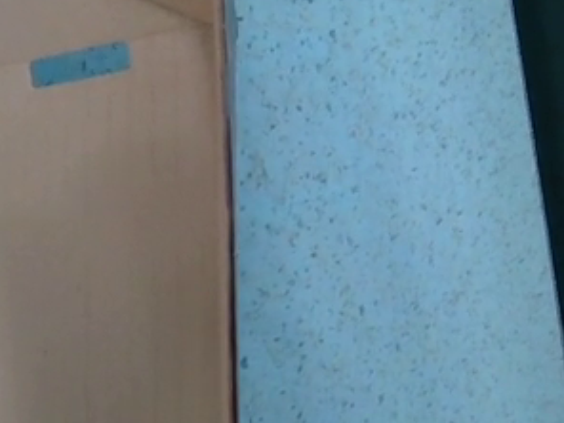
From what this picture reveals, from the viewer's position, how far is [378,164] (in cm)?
32.1

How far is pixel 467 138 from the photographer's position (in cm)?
37.9

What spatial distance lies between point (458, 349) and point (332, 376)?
0.097 meters

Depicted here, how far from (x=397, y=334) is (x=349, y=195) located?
6.6 cm

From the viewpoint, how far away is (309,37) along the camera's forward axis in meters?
0.291

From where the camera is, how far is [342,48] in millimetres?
305

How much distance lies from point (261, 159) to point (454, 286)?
142mm

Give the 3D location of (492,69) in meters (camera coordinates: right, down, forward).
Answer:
(0.110, -0.074, 0.404)

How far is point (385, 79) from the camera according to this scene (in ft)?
1.075

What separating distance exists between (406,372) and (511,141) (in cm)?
15.5

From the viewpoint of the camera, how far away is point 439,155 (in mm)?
357

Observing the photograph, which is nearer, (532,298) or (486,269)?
(486,269)

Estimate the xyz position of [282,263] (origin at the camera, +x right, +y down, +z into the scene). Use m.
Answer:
(0.000, 0.019, 0.271)

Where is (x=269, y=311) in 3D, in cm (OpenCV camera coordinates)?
(-0.5, 3.6, 26.4)

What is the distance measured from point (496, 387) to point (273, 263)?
181mm

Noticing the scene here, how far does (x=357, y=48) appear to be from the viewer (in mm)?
313

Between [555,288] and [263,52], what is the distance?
0.276m

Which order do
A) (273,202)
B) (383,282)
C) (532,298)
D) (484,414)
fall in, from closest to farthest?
(273,202), (383,282), (484,414), (532,298)

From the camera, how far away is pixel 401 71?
1.106 feet

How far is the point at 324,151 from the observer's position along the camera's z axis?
293mm

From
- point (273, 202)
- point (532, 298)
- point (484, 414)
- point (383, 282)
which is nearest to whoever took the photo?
point (273, 202)

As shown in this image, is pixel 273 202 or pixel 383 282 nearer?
pixel 273 202
